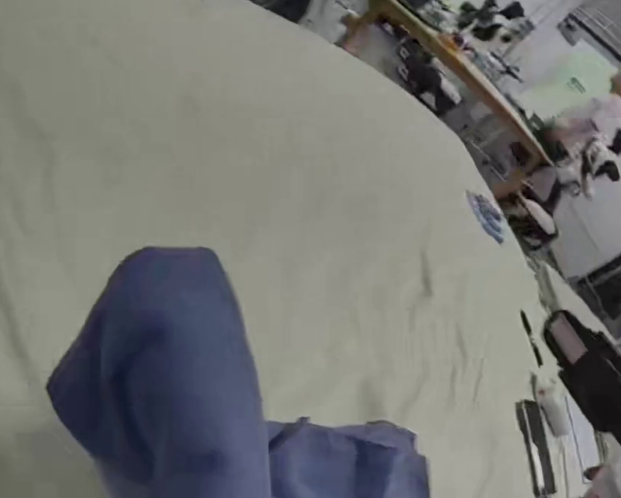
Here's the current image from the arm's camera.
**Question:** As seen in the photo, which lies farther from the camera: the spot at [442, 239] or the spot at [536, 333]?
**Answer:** The spot at [536, 333].

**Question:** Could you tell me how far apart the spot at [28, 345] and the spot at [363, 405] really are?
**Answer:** 309 mm.

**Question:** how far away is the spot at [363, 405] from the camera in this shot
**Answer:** 403 mm.

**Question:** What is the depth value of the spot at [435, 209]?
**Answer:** 829 mm.

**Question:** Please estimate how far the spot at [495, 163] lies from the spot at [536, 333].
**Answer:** 4819 mm.

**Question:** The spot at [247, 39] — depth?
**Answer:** 747 mm.

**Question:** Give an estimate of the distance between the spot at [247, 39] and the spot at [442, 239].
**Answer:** 510 mm.

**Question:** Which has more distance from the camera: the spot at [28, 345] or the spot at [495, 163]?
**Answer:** The spot at [495, 163].

